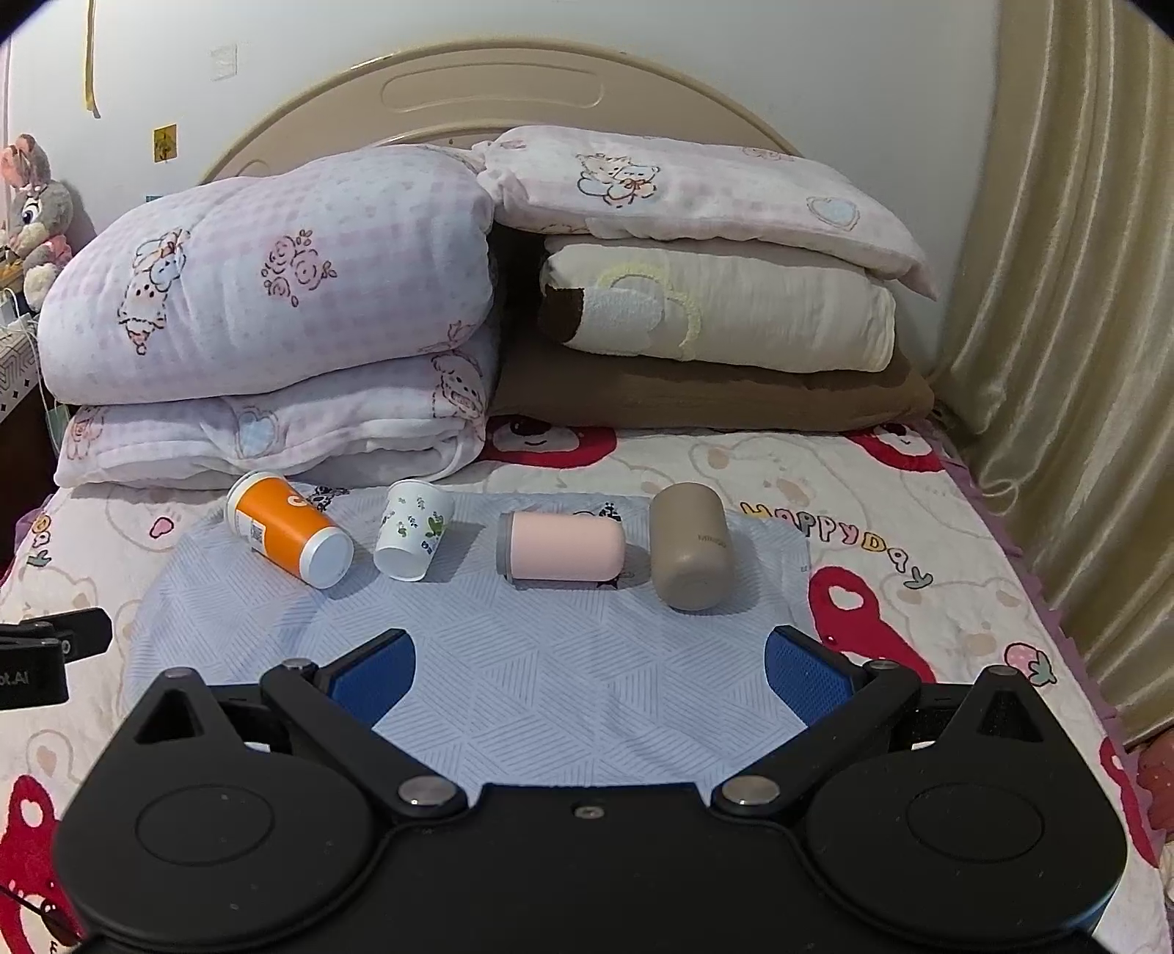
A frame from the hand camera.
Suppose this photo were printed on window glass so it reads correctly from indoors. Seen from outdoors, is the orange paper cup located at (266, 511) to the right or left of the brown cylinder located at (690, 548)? right
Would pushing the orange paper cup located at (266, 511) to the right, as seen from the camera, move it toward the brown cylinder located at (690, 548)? yes
